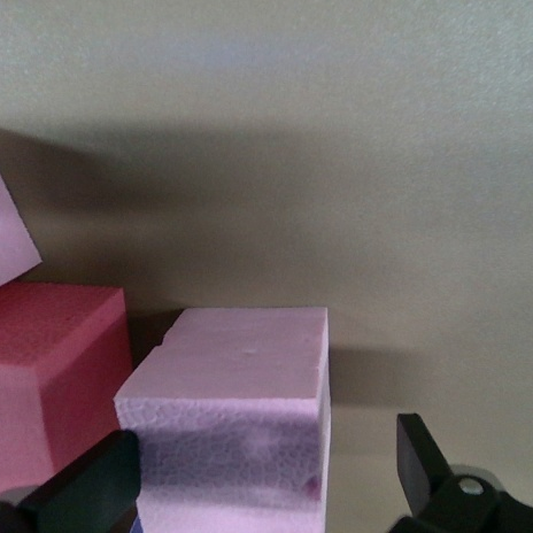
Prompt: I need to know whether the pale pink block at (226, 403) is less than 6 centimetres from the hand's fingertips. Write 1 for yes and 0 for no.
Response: 1

